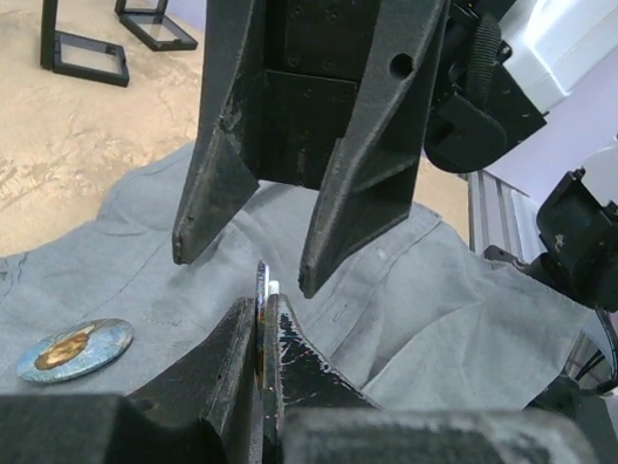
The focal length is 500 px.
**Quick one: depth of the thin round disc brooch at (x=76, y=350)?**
10.6 inches

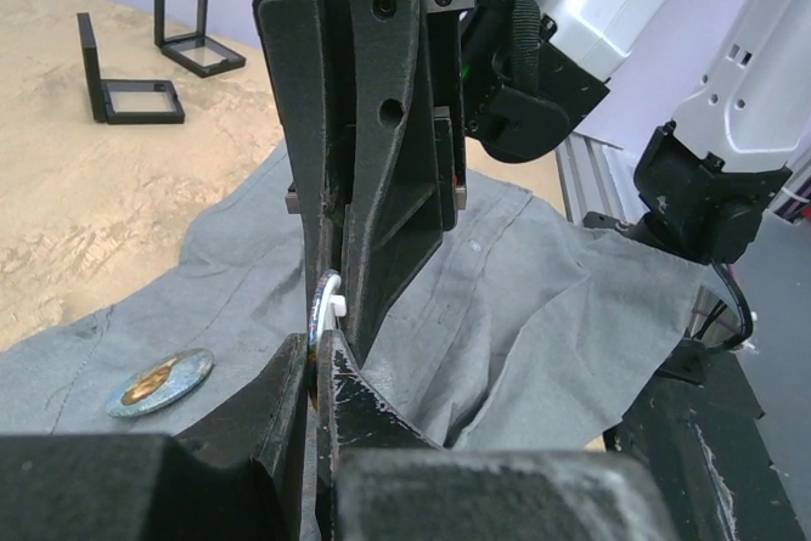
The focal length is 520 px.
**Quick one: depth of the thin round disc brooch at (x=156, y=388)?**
11.2 inches

